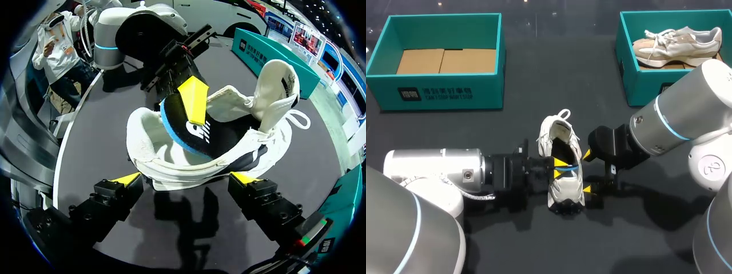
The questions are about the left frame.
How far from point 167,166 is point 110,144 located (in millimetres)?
177

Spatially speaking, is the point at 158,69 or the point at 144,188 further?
the point at 144,188

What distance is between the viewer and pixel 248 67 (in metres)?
0.404

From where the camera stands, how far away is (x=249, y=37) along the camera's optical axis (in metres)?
0.329

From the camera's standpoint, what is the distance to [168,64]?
0.131 meters

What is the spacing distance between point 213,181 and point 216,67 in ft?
1.226

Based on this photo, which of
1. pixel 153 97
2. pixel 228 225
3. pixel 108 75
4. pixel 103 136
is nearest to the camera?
pixel 228 225

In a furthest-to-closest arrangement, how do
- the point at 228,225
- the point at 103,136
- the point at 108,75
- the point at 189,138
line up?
the point at 108,75
the point at 103,136
the point at 228,225
the point at 189,138

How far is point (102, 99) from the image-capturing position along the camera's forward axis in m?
0.291

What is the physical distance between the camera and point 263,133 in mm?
112

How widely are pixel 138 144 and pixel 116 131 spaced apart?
173 millimetres

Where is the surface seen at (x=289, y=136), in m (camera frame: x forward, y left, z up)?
(0.165, -0.194, -0.010)

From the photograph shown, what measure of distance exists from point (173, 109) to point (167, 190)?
13.2cm

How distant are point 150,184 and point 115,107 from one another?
0.214 meters

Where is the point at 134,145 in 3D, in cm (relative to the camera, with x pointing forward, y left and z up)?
(9.7, 4.4, -1.2)

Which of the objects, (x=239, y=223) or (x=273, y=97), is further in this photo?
(x=239, y=223)

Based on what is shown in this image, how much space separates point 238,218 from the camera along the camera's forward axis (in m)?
0.143

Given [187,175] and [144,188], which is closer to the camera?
[187,175]

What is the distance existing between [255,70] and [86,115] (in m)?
0.588

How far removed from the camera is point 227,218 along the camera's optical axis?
0.146 meters

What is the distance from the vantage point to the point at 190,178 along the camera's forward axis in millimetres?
116

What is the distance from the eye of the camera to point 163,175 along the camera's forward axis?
10.8cm

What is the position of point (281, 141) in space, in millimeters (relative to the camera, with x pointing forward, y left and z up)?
(161, -166, -18)
